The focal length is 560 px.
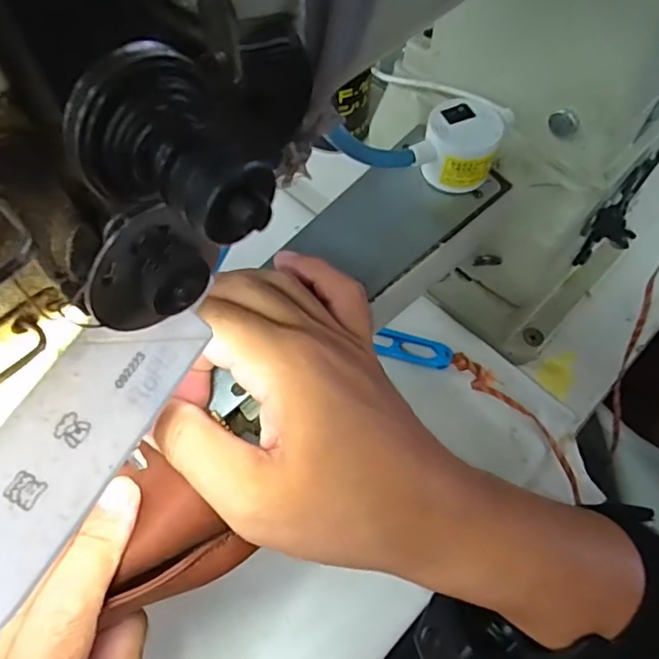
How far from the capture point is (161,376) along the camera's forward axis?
120 millimetres

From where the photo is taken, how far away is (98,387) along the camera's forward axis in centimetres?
11.1

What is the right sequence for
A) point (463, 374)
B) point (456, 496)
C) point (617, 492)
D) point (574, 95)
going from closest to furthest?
point (456, 496) → point (574, 95) → point (463, 374) → point (617, 492)

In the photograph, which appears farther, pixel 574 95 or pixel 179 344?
pixel 574 95

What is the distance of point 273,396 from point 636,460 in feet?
2.023

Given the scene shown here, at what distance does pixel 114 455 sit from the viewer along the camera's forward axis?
0.365ft

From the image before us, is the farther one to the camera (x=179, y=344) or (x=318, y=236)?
(x=318, y=236)

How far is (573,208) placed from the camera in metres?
0.302

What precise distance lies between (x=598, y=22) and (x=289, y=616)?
0.339m

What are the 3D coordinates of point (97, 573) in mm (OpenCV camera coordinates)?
(-78, 82, 187)

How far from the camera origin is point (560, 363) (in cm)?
41.8

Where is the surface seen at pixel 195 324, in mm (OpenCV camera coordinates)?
(-31, -1, 126)

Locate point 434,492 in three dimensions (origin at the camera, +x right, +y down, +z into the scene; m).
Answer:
(0.036, 0.056, 0.189)

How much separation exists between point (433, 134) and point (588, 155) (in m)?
0.083

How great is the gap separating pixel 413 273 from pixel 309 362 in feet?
0.342

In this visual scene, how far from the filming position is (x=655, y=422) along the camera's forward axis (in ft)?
1.787

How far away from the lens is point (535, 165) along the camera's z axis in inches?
11.93

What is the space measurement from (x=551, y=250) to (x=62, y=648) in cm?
29.9

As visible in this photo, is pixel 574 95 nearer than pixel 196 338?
No

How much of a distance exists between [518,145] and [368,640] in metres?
0.284

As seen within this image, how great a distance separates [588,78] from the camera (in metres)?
0.261

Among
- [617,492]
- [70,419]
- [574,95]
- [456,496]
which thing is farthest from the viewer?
[617,492]

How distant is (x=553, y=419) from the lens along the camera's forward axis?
0.371 meters
